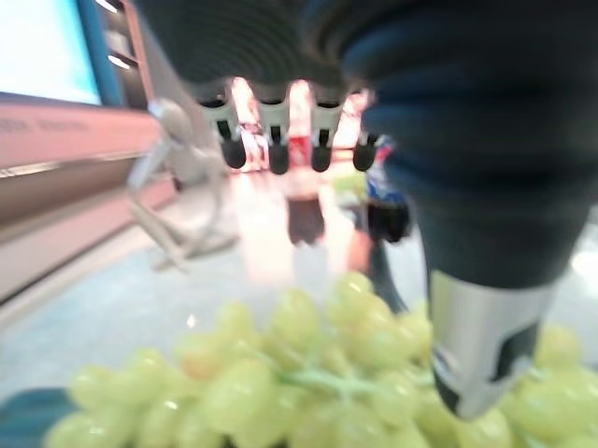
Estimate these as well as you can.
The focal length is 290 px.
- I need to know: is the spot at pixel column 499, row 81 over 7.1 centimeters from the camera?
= no
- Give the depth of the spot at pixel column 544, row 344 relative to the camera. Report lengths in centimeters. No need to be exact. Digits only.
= 13
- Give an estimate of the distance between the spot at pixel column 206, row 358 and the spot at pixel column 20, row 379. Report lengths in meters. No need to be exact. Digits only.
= 0.21
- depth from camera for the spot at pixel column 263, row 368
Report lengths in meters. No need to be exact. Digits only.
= 0.10
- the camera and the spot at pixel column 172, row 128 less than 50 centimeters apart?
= yes
